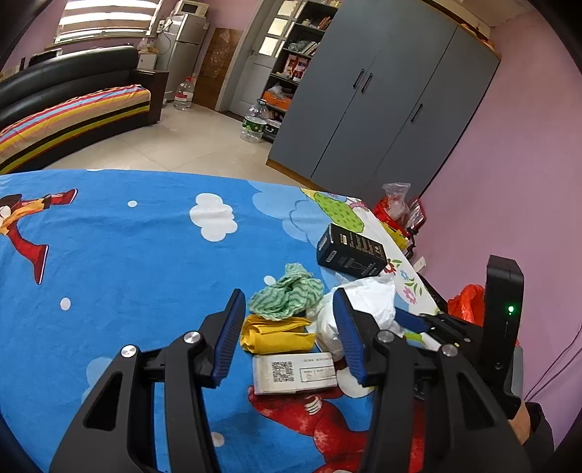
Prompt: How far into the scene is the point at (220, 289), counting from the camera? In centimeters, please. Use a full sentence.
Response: The range from the camera to the point at (220, 289) is 19.9 cm.

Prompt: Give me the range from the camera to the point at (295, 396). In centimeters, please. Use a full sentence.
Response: The point at (295, 396) sits 15.0 cm from the camera.

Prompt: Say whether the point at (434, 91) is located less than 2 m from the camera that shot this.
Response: Yes

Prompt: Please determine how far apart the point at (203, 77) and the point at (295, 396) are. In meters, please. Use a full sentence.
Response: Measured point to point, the point at (203, 77) and the point at (295, 396) are 3.431 m apart.

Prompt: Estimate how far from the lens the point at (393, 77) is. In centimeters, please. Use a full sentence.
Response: The distance between the lens and the point at (393, 77) is 110.0 cm.

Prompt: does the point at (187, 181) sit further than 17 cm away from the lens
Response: Yes

